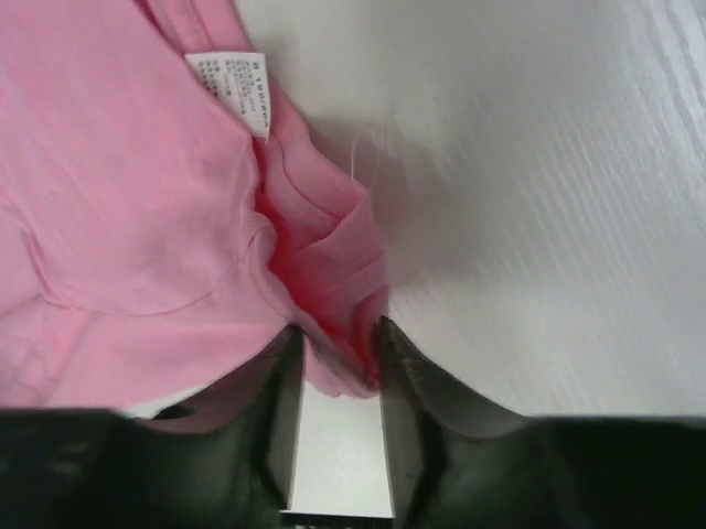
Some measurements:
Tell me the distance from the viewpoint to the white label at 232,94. 0.16 m
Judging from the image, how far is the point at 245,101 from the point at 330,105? 0.03 m
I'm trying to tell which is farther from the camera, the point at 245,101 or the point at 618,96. the point at 245,101
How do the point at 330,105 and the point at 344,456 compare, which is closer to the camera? the point at 330,105
